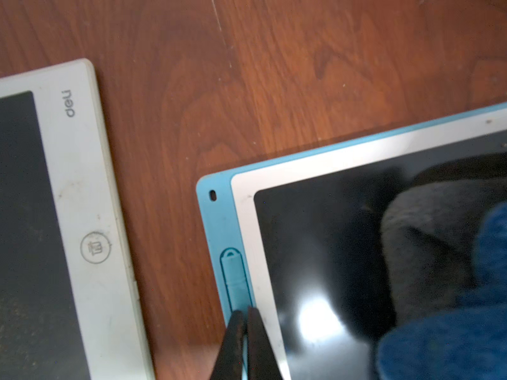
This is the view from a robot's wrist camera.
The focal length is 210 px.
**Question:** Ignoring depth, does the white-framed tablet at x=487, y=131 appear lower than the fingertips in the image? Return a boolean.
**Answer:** False.

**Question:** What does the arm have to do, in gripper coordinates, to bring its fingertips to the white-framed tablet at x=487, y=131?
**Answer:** Move 104 mm right, 70 mm up and 32 mm forward.

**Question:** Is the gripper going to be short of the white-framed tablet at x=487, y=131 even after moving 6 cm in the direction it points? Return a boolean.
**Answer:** False

